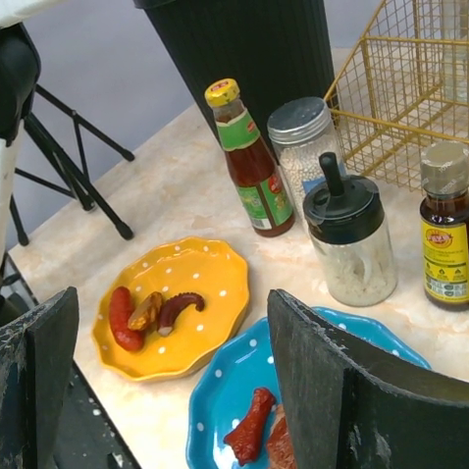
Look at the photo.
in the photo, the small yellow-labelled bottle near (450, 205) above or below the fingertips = above
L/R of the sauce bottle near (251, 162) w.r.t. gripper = right
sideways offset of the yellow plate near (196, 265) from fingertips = right: 2.0 cm
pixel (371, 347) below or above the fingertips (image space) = below
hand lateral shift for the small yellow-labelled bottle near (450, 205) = right: 18.8 cm
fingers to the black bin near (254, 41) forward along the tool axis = 40.6 cm
